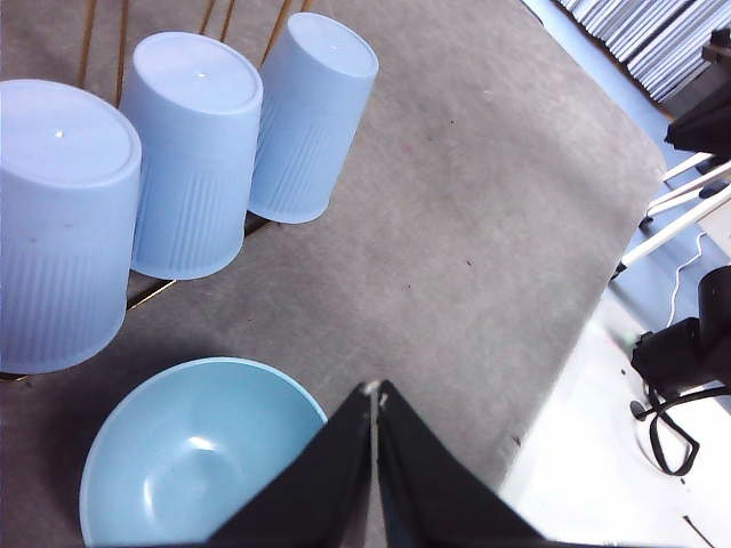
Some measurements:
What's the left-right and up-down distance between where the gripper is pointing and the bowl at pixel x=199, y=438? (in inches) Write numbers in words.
left four inches, down five inches
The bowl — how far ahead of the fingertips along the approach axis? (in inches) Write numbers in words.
five inches
